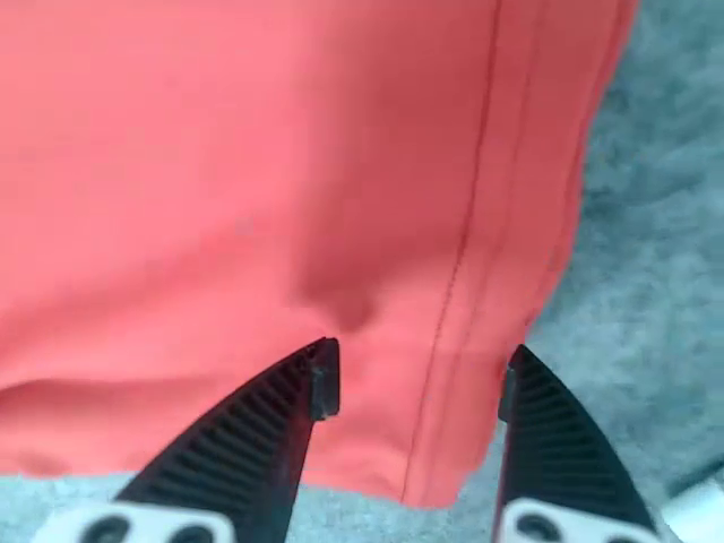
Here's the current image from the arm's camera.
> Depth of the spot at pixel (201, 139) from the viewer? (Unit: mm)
I'd estimate 105 millimeters.
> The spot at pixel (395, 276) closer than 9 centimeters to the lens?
no
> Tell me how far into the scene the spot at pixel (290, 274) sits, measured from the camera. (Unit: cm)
12 centimeters.
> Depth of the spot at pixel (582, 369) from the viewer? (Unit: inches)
The spot at pixel (582, 369) sits about 6 inches away.
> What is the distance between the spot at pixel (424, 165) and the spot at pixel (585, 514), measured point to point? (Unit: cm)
approx 7 centimeters
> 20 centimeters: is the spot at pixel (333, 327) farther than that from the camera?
no
